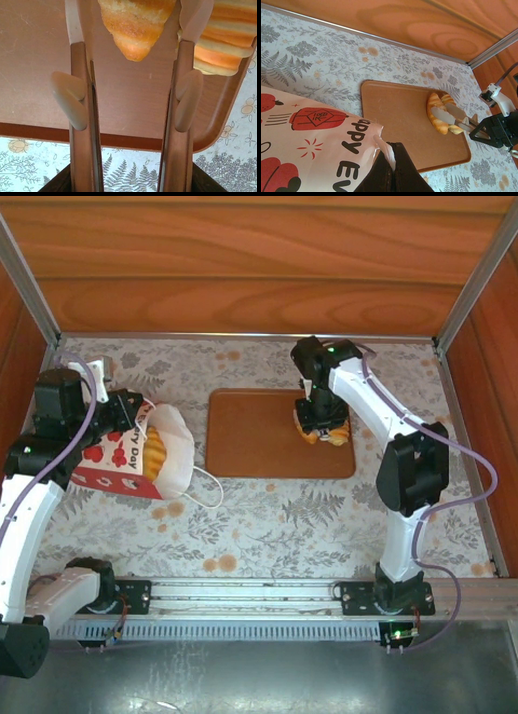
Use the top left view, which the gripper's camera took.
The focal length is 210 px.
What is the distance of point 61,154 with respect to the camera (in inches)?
9.24

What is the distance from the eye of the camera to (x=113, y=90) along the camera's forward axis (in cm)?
20.5

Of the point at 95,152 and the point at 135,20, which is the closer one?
the point at 95,152

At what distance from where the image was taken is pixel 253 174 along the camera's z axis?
0.874 feet

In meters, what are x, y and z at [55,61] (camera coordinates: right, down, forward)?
(-0.067, -0.031, 0.190)

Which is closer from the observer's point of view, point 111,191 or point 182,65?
point 182,65

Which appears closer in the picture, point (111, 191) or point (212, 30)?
point (212, 30)

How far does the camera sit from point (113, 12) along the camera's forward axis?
13.8cm

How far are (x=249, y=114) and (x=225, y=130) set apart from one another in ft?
0.102

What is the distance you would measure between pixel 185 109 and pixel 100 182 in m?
0.041

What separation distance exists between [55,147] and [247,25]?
0.706 feet

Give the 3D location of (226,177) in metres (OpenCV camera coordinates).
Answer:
(0.126, 0.105, 0.265)

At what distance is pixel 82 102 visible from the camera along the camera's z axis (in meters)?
0.080

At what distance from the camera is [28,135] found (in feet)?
0.684

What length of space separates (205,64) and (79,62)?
113 millimetres

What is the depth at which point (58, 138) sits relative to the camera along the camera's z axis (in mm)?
212

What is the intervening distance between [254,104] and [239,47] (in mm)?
98

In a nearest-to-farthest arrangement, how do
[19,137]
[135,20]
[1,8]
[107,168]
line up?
[135,20] < [1,8] < [19,137] < [107,168]

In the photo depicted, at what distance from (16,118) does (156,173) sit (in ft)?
0.563

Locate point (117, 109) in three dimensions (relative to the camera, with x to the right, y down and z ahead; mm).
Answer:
(-12, 14, 214)

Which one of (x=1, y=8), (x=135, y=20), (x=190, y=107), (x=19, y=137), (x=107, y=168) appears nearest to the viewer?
(x=190, y=107)

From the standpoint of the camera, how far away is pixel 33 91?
200 mm

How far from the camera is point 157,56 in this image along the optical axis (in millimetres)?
195
